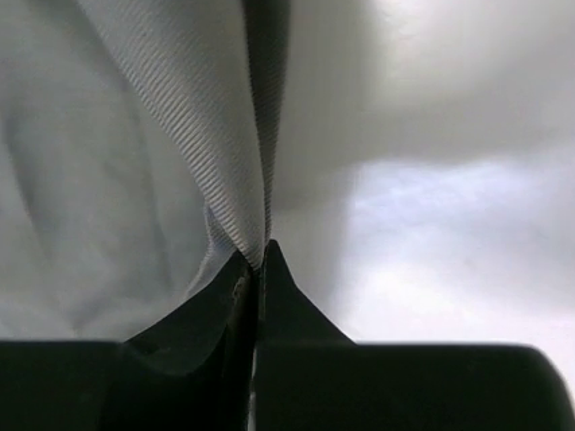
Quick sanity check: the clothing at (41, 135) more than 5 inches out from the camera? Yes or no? Yes.
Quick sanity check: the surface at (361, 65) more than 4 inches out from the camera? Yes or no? Yes.
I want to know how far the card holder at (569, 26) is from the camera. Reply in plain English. I can't find the card holder in this picture.
